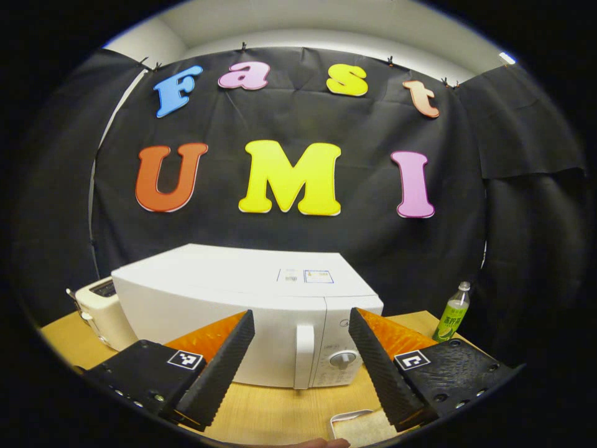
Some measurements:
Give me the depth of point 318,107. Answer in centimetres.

approximately 61.9cm

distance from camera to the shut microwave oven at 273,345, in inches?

approximately 7.6in

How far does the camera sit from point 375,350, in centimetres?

approximately 7.9cm

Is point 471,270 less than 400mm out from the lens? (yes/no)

no

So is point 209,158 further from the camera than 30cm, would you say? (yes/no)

yes

